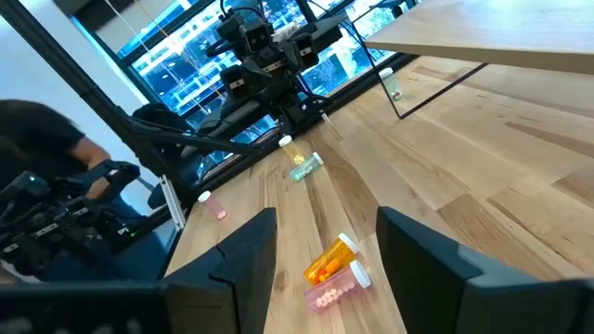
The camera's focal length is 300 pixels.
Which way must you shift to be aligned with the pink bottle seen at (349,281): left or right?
right

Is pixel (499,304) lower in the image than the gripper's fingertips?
yes

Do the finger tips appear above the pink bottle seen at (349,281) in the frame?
yes

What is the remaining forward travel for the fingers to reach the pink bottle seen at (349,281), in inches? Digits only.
5.8

